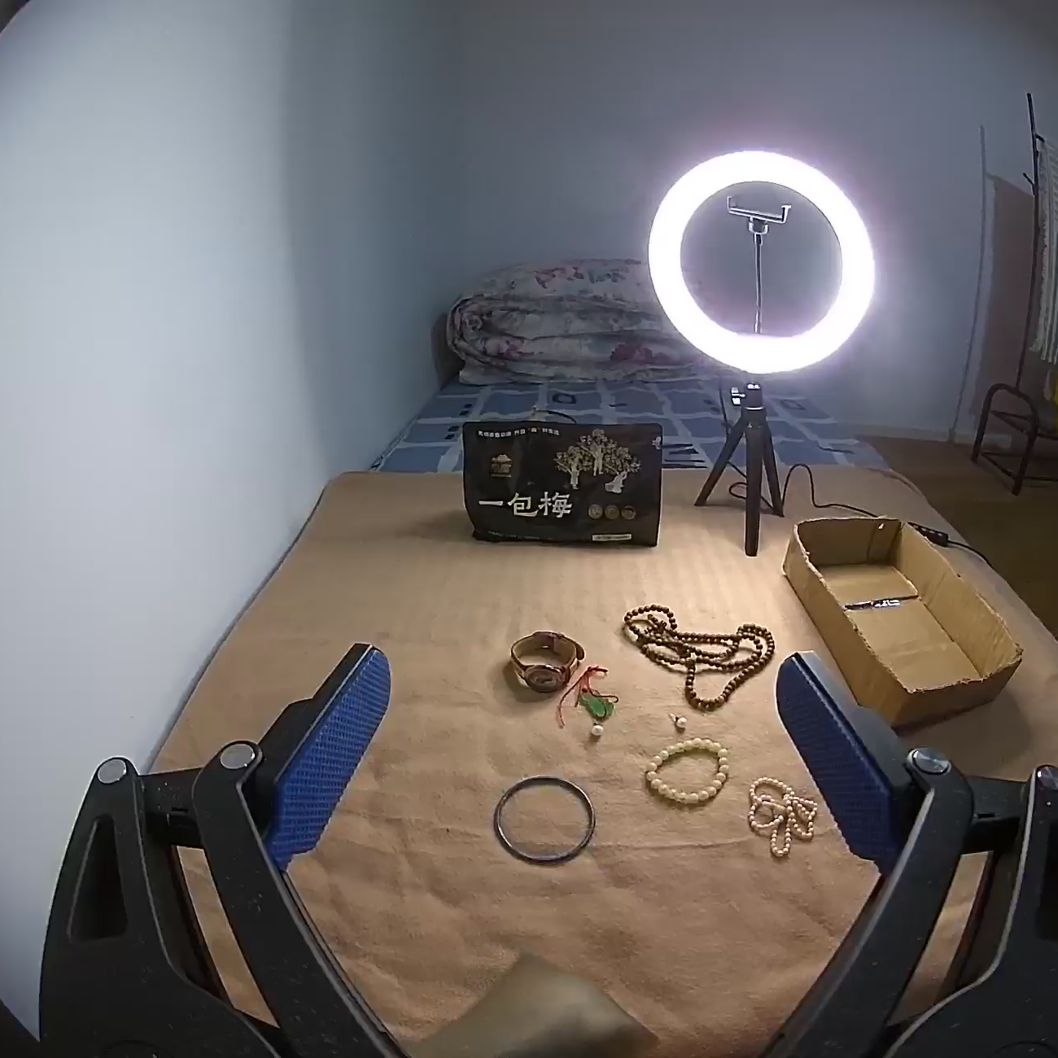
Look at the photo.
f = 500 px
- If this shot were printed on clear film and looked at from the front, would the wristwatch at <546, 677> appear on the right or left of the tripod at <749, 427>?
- left
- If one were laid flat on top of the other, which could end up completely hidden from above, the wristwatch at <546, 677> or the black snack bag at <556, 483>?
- the wristwatch
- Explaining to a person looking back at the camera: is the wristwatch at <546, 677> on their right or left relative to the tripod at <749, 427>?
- right
